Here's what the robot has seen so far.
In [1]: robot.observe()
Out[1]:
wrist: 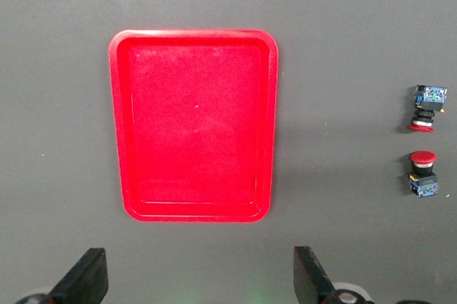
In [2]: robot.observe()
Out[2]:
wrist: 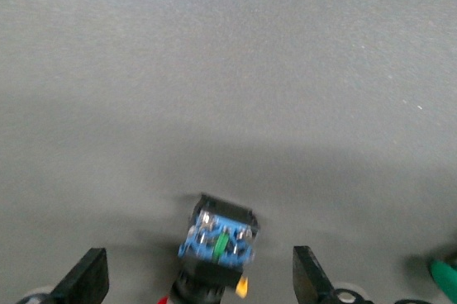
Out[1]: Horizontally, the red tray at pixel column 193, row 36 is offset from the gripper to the left.
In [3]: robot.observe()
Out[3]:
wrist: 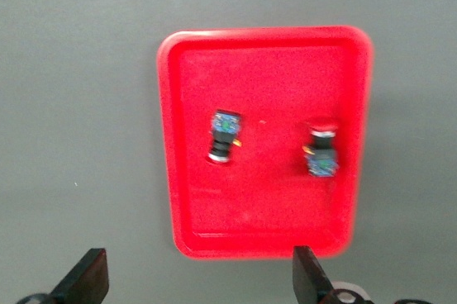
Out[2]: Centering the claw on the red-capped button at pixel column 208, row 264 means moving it 0.4 centimeters to the right and 0.1 centimeters up.
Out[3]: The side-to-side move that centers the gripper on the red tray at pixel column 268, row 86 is 7.4 centimeters to the right.
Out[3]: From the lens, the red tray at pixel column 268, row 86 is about 43.6 centimeters away.
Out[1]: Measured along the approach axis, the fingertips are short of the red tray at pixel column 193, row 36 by 35.2 centimeters.
